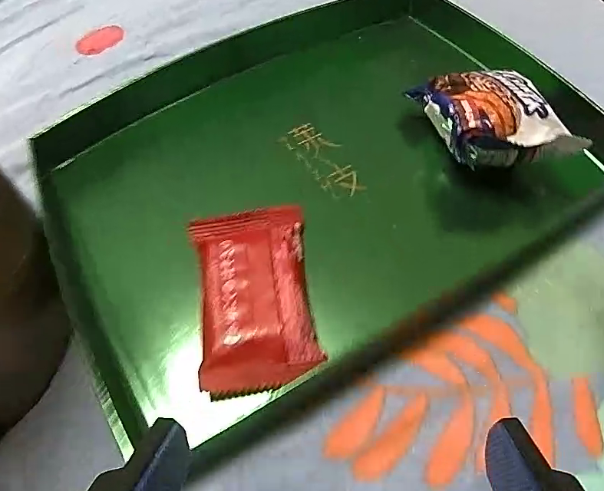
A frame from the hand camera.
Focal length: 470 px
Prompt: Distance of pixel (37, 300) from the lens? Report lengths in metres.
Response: 0.197 metres.

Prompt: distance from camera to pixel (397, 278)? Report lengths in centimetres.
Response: 21.5 centimetres.

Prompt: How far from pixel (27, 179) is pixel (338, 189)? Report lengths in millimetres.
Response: 200 millimetres.

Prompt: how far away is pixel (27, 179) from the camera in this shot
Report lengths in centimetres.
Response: 26.9 centimetres.

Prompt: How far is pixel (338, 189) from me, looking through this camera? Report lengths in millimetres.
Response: 247 millimetres.

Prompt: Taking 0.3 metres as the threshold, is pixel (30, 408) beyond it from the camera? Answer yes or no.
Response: No.

